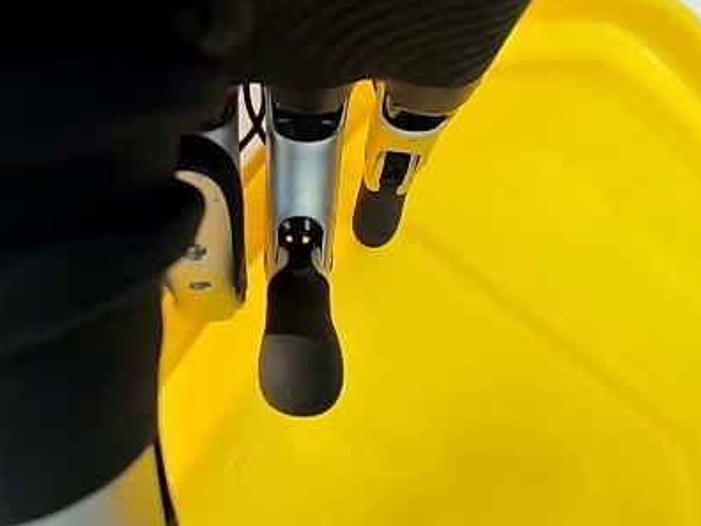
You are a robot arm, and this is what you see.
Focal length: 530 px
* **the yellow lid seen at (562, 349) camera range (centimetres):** 21.5
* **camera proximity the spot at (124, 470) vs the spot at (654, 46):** spot at (124, 470)
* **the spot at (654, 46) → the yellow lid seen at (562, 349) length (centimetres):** 12.1
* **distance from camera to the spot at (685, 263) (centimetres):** 23.0
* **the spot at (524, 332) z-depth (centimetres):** 21.2
